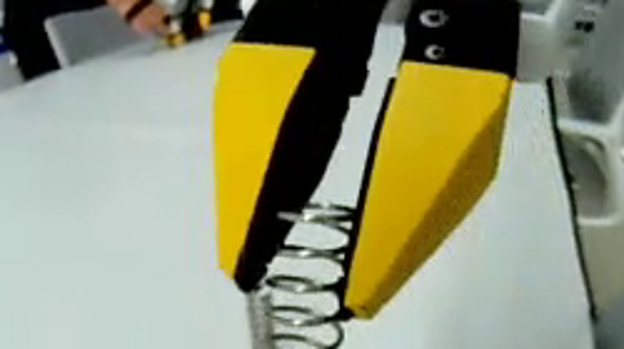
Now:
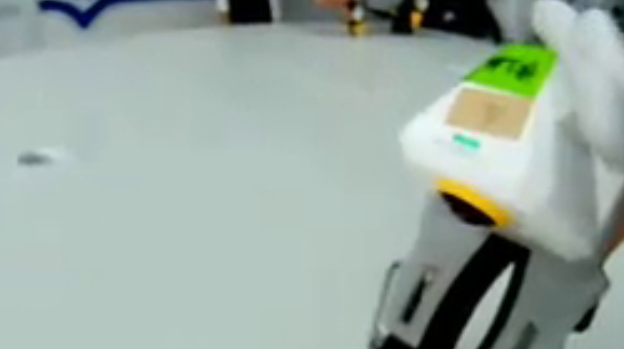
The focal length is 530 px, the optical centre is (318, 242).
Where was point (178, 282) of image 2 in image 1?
out of view
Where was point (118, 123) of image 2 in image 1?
out of view
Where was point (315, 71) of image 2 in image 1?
[102, 116]
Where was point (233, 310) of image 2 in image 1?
out of view
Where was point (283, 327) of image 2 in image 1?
out of view
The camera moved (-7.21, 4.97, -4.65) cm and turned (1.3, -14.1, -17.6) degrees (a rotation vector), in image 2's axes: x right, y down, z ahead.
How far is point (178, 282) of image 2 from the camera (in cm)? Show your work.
In image 1: out of view, so can't triangulate
Estimated depth ~ 33.8 cm
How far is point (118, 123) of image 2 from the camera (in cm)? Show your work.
In image 1: out of view, so can't triangulate
Estimated depth ~ 58.1 cm
